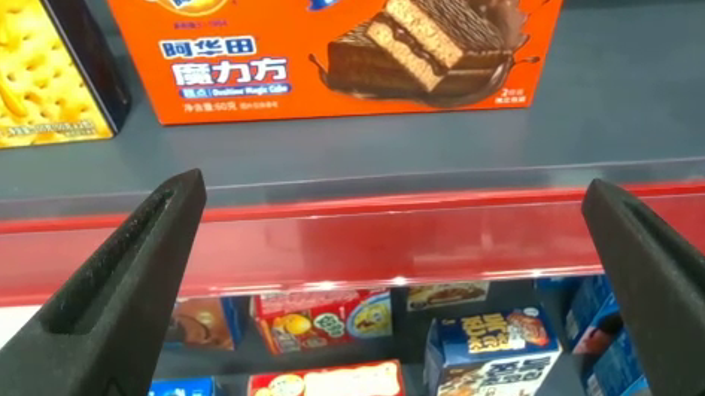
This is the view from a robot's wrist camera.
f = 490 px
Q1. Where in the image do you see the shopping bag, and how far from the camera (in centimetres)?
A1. I can't find the shopping bag in this picture.

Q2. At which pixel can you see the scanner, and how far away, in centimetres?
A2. This photo doesn't show any scanner.

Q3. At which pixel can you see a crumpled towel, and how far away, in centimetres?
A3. No crumpled towel in view, so I can't say.

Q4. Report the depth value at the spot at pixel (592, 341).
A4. 53.2 cm

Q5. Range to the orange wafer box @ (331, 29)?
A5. 20.1 cm

